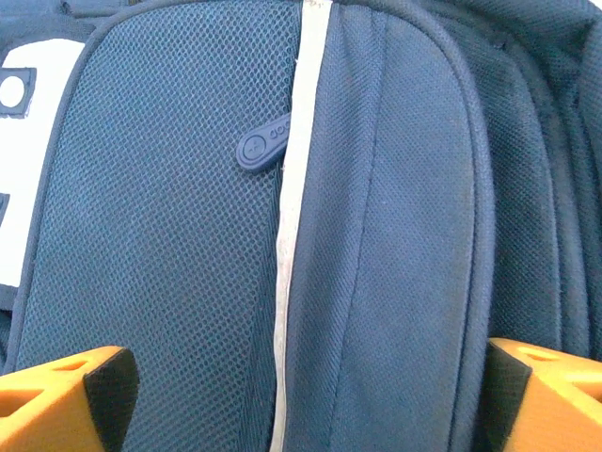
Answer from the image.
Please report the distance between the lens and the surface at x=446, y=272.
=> The surface at x=446, y=272 has a depth from the camera of 88 mm.
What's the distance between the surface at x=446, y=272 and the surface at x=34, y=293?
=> Between the surface at x=446, y=272 and the surface at x=34, y=293, the distance is 148 mm.
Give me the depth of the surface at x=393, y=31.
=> The z-distance from the camera to the surface at x=393, y=31 is 107 mm.
